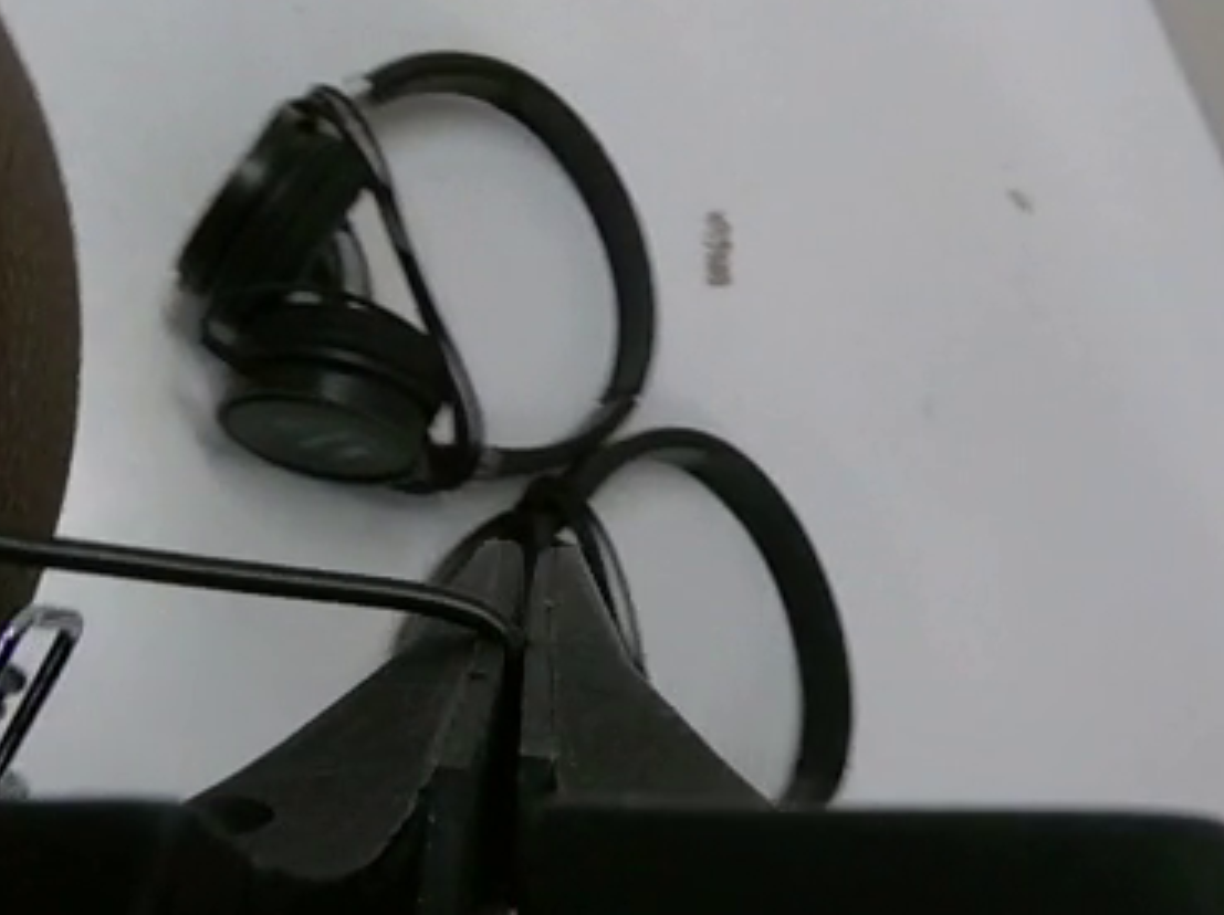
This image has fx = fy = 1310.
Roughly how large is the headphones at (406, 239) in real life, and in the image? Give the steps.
Real size ≈ 13.5 cm
Edge pixels: (362, 84), (475, 479)
Size in pixels = √((475 - 362)² + (479 - 84)²) = 411 px
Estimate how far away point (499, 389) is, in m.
0.461
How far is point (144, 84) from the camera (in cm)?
42.8
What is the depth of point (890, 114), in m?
0.566
